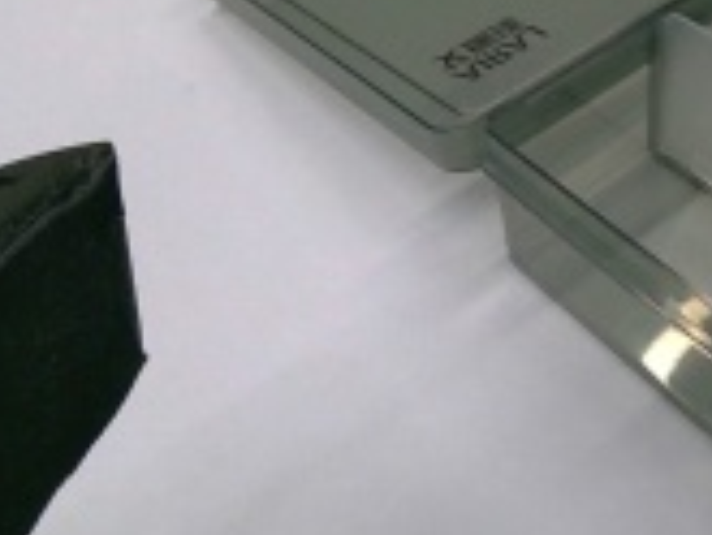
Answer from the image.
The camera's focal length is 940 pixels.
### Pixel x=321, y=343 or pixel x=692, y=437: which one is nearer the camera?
pixel x=692, y=437

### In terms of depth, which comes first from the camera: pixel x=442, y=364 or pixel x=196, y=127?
pixel x=442, y=364

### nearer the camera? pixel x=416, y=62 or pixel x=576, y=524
pixel x=576, y=524

